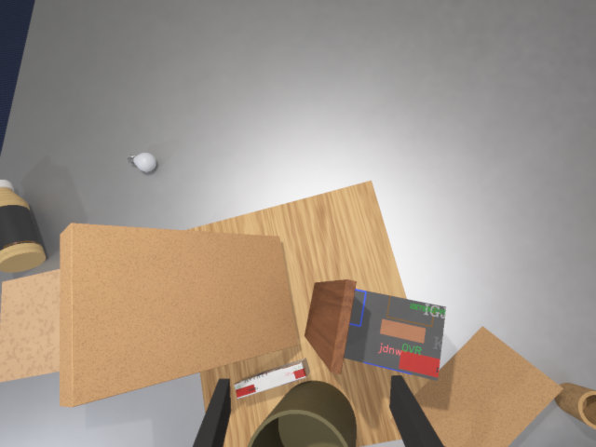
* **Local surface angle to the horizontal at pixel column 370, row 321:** 0 degrees
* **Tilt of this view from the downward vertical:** 17 degrees
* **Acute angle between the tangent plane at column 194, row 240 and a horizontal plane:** 56 degrees
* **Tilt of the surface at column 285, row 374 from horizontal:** 0 degrees
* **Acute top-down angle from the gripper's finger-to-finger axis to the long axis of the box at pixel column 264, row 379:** 17 degrees
